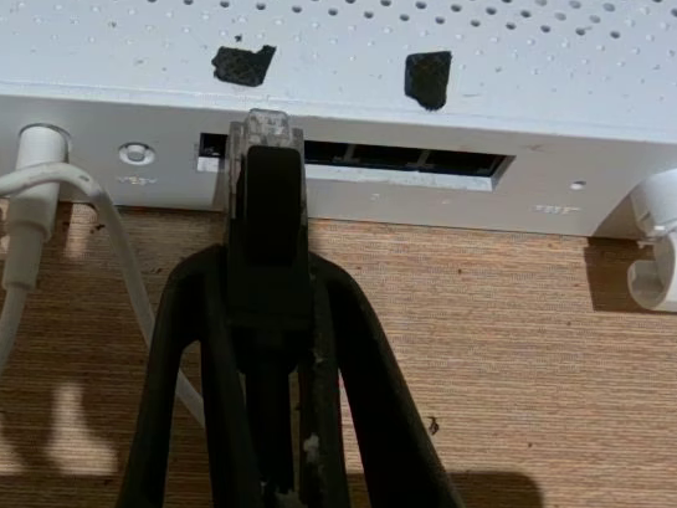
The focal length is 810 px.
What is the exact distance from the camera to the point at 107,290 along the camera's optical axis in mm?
148

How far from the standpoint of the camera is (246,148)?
124 millimetres

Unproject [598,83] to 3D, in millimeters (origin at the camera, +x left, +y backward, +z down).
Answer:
(-42, -147, -28)

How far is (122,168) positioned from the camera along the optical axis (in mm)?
143

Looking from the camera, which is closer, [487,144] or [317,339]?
[317,339]

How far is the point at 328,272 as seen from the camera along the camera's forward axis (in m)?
0.117

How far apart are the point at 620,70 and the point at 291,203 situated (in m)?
0.068

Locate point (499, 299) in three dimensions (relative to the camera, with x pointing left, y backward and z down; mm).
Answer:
(-31, -168, 10)

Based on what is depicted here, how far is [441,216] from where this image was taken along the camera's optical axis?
16.6cm

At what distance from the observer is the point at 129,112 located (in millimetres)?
130

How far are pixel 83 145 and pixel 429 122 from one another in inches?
2.31

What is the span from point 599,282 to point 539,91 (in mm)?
49

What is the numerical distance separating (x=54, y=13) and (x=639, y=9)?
102 millimetres

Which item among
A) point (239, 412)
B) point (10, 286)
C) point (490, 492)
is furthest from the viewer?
point (490, 492)

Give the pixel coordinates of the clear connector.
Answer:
[267, 124]

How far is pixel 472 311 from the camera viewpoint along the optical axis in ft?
0.544

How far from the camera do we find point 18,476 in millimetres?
128
